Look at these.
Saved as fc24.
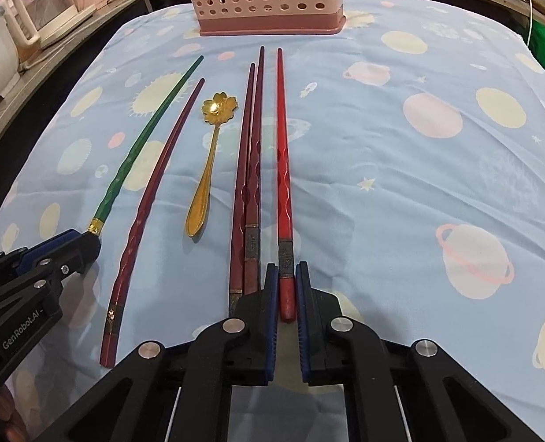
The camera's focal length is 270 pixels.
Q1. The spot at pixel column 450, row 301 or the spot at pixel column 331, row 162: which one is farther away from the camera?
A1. the spot at pixel column 331, row 162

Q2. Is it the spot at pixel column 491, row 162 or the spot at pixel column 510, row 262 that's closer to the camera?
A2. the spot at pixel column 510, row 262

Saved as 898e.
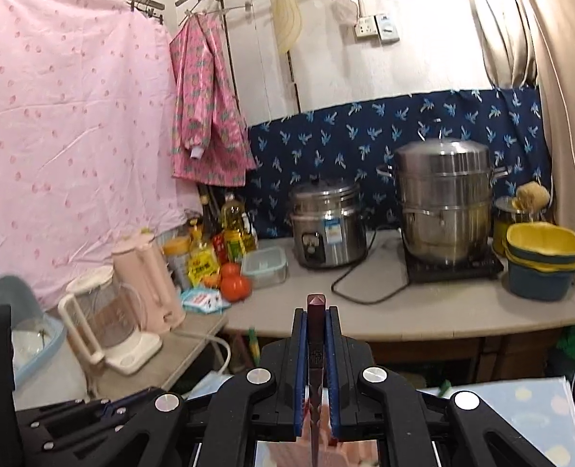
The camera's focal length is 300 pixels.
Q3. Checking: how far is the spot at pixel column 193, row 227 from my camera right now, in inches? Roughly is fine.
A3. about 40 in

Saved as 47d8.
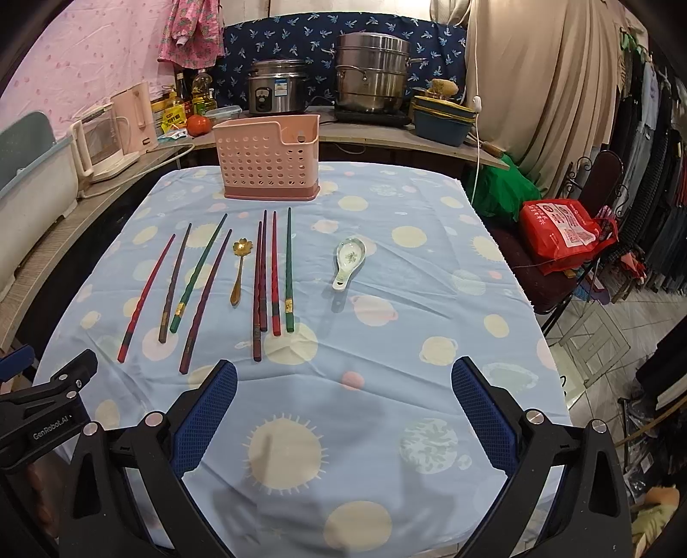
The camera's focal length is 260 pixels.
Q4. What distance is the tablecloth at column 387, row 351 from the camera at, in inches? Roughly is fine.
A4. about 10 in

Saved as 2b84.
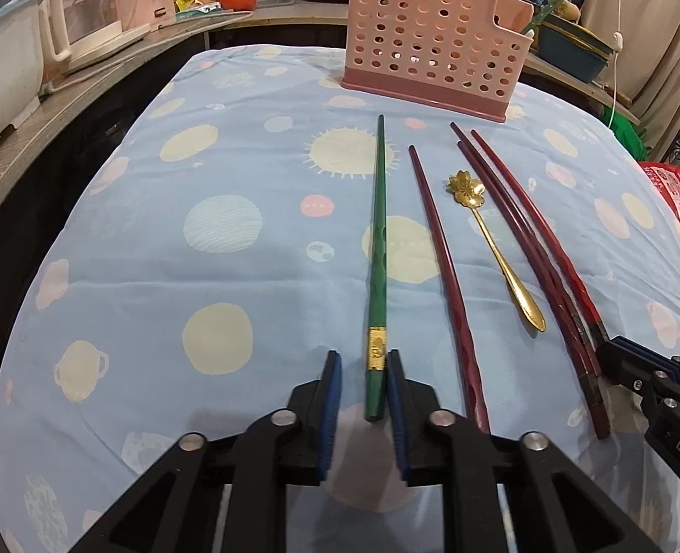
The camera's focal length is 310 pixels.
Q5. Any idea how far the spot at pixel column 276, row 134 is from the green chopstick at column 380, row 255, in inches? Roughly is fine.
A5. about 6 in

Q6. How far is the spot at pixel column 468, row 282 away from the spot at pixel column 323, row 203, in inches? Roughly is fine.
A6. about 4 in

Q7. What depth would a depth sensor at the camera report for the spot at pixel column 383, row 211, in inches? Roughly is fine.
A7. about 7 in

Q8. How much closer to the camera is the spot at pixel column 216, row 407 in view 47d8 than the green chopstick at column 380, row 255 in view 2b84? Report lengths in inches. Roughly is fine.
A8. 3 in

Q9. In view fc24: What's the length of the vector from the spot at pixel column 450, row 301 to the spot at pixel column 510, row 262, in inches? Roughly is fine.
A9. about 2 in

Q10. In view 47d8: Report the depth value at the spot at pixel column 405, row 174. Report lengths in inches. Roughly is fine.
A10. about 22 in

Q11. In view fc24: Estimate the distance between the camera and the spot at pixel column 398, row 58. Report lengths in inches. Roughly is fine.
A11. about 8 in

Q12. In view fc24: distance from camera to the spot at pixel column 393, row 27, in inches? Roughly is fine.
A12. about 9 in

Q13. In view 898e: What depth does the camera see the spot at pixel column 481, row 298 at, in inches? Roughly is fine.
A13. about 24 in

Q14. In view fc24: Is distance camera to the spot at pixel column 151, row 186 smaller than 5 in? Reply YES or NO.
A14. NO

